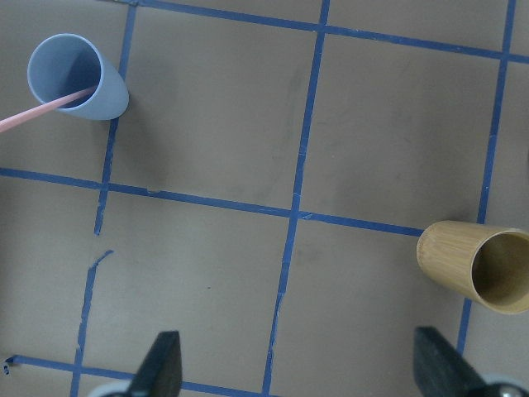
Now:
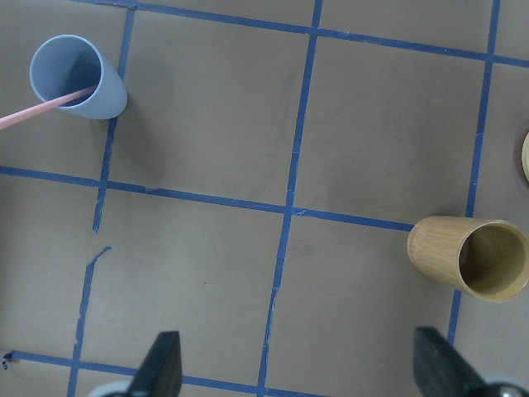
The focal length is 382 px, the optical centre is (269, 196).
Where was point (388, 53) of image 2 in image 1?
[399, 51]
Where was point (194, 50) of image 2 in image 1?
[198, 48]
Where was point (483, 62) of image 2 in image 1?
[498, 60]
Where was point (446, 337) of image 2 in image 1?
[455, 344]
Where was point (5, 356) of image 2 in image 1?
[6, 361]
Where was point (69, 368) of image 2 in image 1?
[70, 373]
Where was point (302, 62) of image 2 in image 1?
[309, 61]
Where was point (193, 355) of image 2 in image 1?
[197, 361]
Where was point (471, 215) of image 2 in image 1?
[483, 221]
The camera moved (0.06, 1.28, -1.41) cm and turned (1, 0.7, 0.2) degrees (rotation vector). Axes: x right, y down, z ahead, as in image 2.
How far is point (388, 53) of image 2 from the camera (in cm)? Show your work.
Same point in image 1: (399, 51)
Lens distortion: small
Corrected for the turn = (399, 51) rotated by (-1, -0.7, -0.2) degrees = (393, 59)
Parallax in y = 59 - 53 = 6 px, too small to triangulate
Depth by eye ~ 50.3 cm
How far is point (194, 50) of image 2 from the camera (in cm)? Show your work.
Same point in image 1: (198, 48)
Lens distortion: small
Corrected for the turn = (198, 48) rotated by (-1, -0.7, -0.2) degrees = (193, 56)
Parallax in y = 56 - 50 = 6 px, too small to triangulate
Depth by eye ~ 50.1 cm
